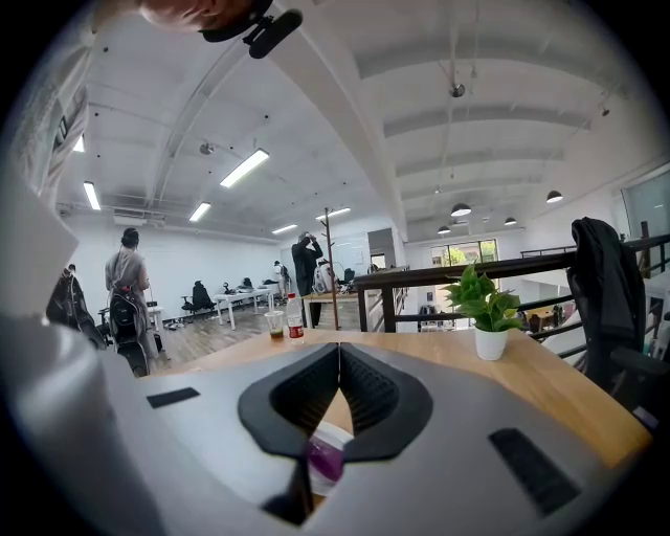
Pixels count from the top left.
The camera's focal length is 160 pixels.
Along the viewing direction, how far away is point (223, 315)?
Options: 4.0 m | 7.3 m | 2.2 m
4.0 m
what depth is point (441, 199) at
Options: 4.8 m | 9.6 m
4.8 m
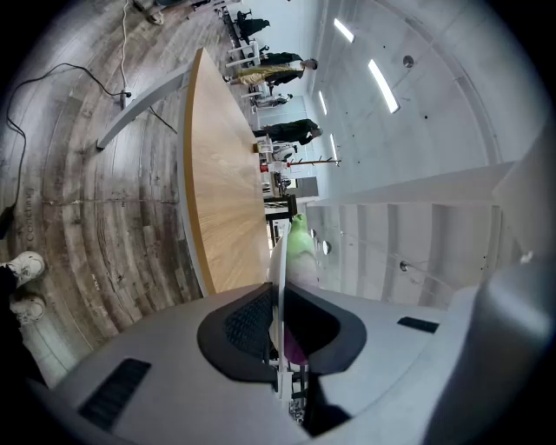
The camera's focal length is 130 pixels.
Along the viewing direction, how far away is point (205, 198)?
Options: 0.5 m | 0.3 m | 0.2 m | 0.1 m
0.3 m
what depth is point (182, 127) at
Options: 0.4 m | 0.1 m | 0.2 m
0.2 m
